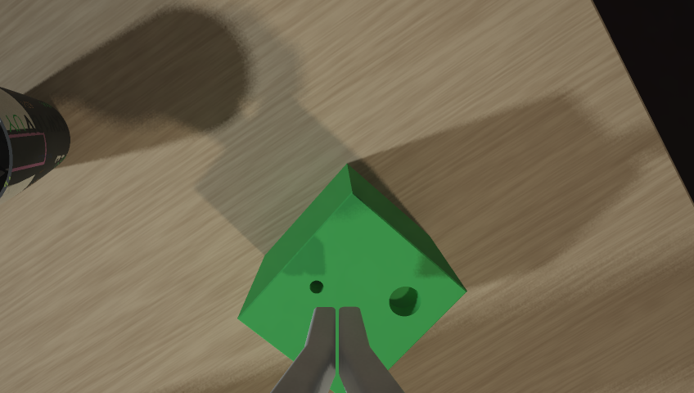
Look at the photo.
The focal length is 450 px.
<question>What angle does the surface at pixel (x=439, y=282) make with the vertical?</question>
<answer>90 deg</answer>
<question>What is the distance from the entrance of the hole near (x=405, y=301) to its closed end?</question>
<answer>0.7 cm</answer>
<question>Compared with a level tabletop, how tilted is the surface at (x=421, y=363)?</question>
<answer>0 deg</answer>
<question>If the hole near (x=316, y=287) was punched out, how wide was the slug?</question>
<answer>0.5 cm</answer>
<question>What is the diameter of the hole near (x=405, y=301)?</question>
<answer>1.3 cm</answer>
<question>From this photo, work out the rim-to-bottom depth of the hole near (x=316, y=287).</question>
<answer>0.9 cm</answer>
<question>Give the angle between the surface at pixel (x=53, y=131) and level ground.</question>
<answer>78 deg</answer>
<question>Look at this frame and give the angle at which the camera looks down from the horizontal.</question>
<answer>77 deg</answer>
